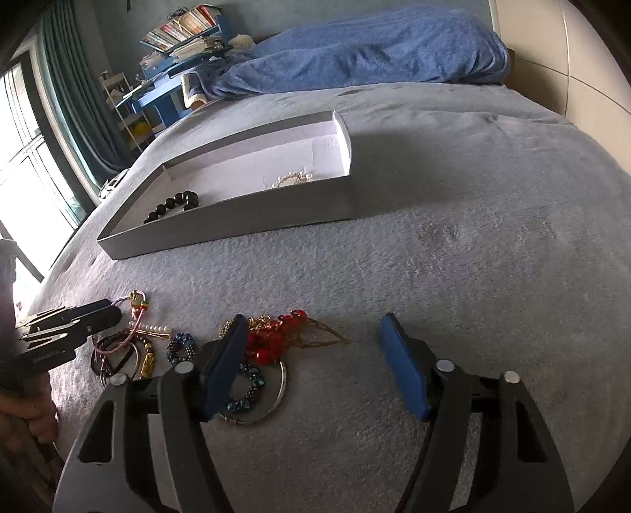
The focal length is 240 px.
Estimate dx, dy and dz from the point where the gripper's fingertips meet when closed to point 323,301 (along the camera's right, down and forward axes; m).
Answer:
(0.005, -0.013, 0.006)

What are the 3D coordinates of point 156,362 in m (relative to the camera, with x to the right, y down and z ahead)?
(-0.103, 0.069, 0.126)

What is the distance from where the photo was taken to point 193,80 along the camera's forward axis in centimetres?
75.0

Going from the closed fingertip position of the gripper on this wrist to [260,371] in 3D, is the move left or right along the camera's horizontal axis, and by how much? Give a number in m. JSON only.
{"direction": "left", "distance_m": 0.028}

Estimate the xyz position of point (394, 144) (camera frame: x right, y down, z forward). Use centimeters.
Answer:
(9.9, -13.8, 25.6)

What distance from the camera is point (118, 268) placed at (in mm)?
214

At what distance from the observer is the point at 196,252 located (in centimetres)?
19.3

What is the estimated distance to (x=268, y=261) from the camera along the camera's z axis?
0.548 ft

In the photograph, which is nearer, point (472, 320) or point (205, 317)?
point (472, 320)

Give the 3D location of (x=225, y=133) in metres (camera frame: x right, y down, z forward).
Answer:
(-0.195, -0.283, 0.470)

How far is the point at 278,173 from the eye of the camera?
25.0 centimetres

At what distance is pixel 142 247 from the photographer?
20.4 centimetres

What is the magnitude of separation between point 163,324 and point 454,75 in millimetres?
986

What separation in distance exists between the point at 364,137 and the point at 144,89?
1700 millimetres

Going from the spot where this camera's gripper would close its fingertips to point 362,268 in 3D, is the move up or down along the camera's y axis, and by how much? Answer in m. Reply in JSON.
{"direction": "up", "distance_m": 0.031}

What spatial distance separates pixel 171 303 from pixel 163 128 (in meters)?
2.070

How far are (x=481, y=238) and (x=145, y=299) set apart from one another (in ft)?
0.868

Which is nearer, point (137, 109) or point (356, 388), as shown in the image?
point (356, 388)

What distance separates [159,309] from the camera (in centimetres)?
15.8

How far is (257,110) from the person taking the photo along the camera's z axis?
0.565m

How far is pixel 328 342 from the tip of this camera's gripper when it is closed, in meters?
0.014

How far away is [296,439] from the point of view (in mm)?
86

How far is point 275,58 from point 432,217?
1022 millimetres

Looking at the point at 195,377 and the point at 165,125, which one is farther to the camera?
the point at 165,125

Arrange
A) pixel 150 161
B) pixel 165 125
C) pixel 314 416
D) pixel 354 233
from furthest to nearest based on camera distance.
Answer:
pixel 165 125, pixel 150 161, pixel 354 233, pixel 314 416

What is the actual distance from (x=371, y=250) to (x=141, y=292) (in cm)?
19.2

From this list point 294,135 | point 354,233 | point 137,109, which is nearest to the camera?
point 354,233
